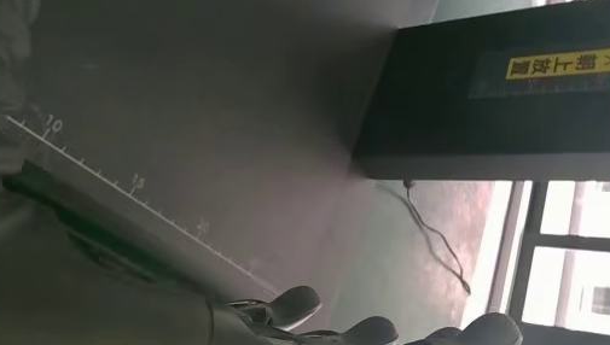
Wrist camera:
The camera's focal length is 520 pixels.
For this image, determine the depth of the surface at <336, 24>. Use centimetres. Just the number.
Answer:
41.8
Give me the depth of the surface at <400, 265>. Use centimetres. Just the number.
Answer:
56.1
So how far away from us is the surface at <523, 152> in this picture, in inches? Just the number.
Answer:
13.6
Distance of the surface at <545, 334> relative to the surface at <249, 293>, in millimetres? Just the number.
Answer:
3002
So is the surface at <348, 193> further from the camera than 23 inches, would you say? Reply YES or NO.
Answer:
NO
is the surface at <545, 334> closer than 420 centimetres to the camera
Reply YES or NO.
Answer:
YES
